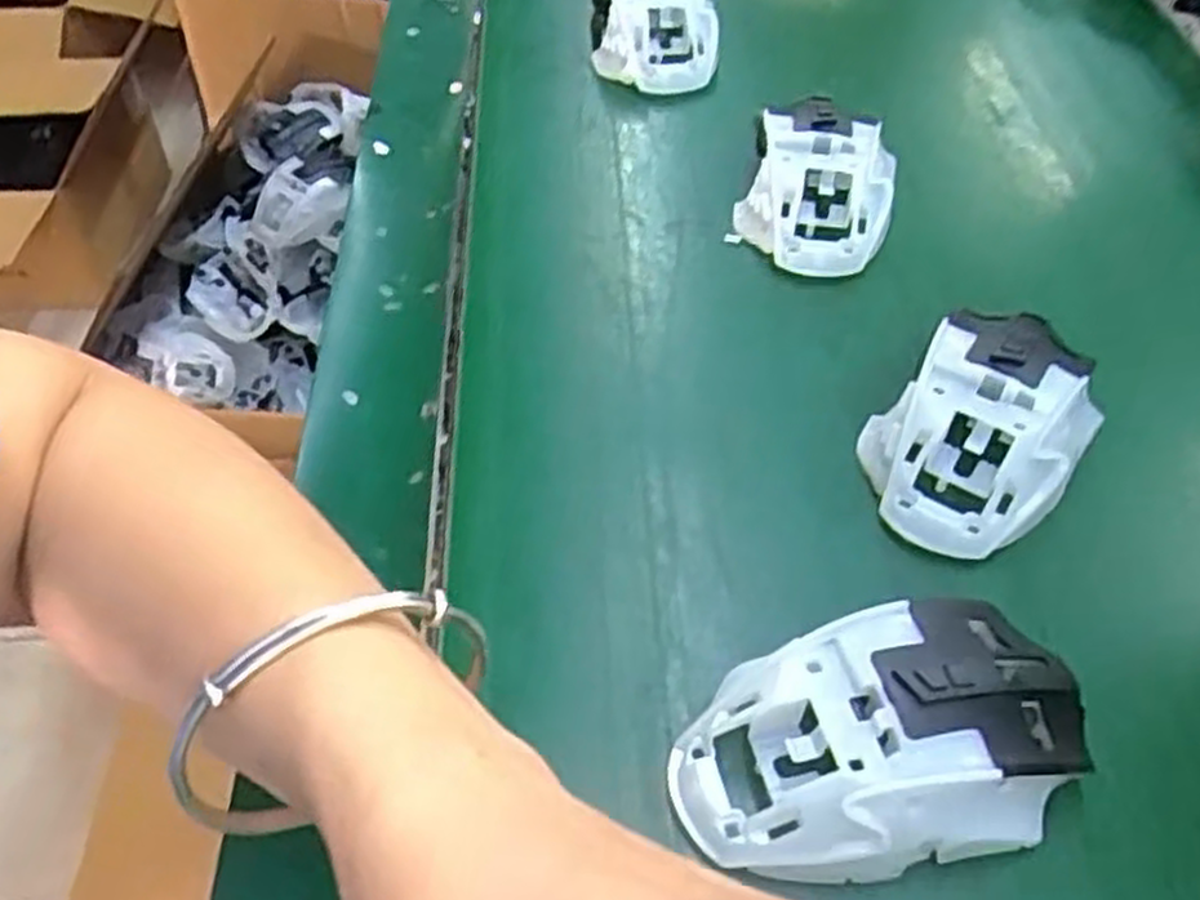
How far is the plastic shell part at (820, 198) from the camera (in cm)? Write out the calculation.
Edges: (830, 98), (778, 269)
Physical size ~ 8.0 cm
Size in pixels = sqrt((830 - 778)**2 + (269 - 98)**2) = 179 px
Focal length ~ 990 px
Depth = focal length * physical size / size in pixels = 990 * 8.0 / 179 = 44.2 cm
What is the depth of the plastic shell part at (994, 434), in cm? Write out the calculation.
Edges: (1053, 329), (900, 538)
Physical size ~ 9.1 cm
Size in pixels = sqrt((1053 - 900)**2 + (538 - 329)**2) = 259 px
Depth = focal length * physical size / size in pixels = 990 * 9.1 / 259 = 34.8 cm
